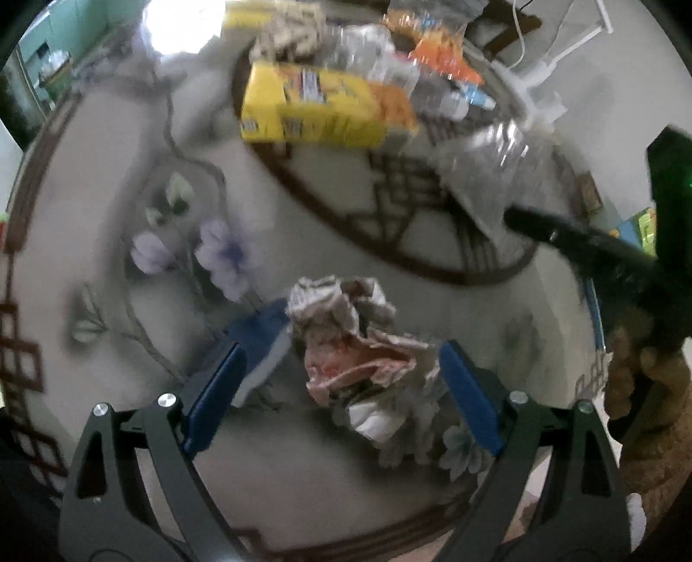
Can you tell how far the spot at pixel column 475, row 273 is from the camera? 213 millimetres from the camera.
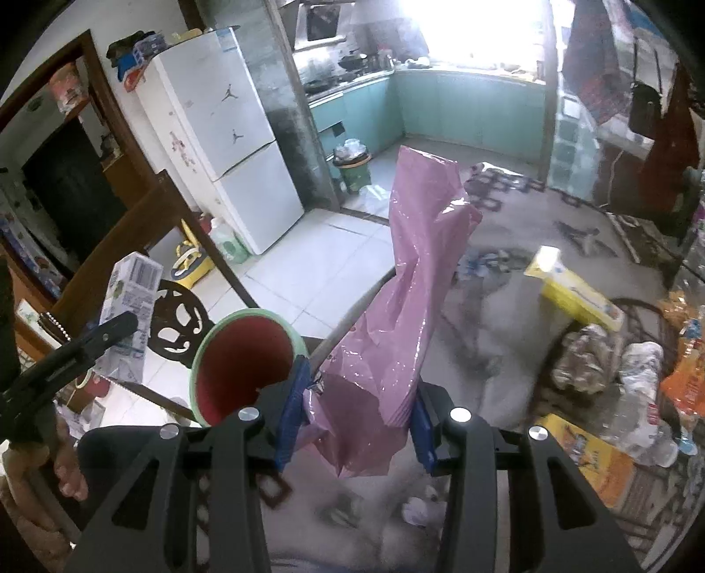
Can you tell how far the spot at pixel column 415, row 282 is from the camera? 98 millimetres from the camera.
